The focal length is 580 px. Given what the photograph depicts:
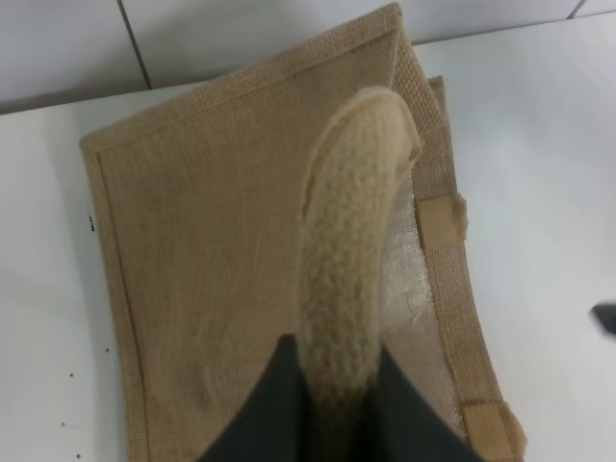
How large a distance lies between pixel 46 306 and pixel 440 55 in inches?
14.21

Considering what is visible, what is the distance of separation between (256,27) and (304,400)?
1.370 ft

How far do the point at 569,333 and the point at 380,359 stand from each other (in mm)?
367

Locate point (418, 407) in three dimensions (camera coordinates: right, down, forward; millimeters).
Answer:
(16, 27, 92)

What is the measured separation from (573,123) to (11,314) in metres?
0.458

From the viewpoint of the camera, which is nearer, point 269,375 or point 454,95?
point 269,375

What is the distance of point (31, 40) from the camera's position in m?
0.437

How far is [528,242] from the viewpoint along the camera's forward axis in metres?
0.436

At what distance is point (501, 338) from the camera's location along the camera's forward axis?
41.8 centimetres

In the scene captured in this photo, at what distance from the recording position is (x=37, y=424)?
43.6cm

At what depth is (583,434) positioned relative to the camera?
0.412 meters

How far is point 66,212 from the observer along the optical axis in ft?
1.545

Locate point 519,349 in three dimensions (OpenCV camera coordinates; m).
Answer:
(0.147, 0.082, 0.418)

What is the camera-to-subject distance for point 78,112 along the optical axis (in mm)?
490

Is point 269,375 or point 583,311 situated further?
point 583,311

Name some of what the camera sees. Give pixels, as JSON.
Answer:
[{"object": "handle", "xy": [352, 232]}]

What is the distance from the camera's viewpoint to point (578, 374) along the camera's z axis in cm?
42.1
